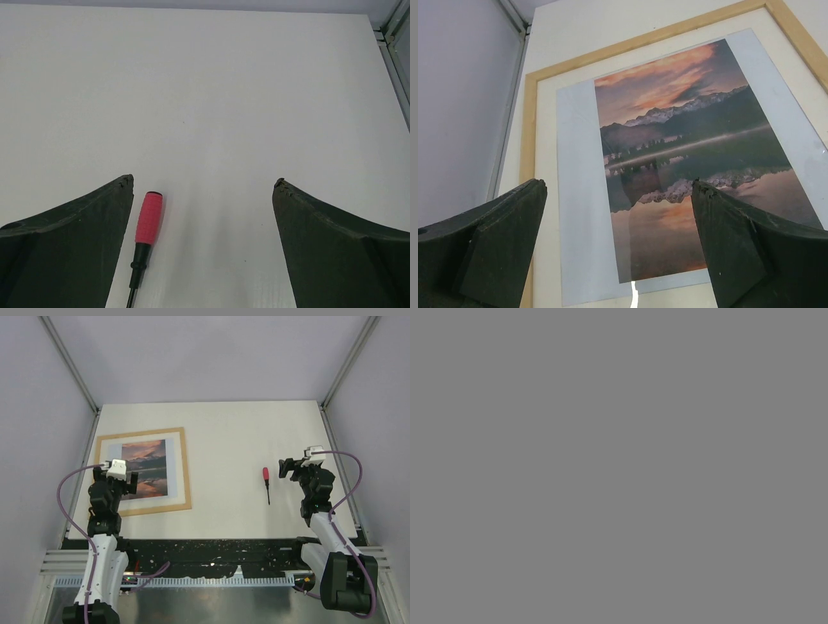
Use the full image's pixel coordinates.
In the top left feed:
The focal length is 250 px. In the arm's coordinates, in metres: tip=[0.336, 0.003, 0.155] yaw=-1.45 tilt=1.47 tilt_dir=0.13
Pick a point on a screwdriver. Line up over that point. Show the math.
Screwdriver: at (148, 218)
Going straight down, the gripper lands at: (209, 244)
Offset right in the image ≈ -0.064 m
Offset up in the image ≈ 0.022 m
Image right, in the arm's axes = (cos(yaw), sin(yaw)) = (cos(-1.45), sin(-1.45)) = (0.121, -0.993)
Image up, in the arm's axes = (-sin(yaw), cos(yaw)) = (0.993, 0.121)
Move = offset right × image right + offset up × image up = -0.064 × (0.121, -0.993) + 0.022 × (0.993, 0.121) = (0.014, 0.066) m
New position = tip + move = (0.336, 0.003) + (0.014, 0.066) = (0.350, 0.069) m
Length of the move = √(0.014² + 0.066²) = 0.067 m
Lined up to begin with (within 0.02 m)? 0.067 ≥ 0.02, so no
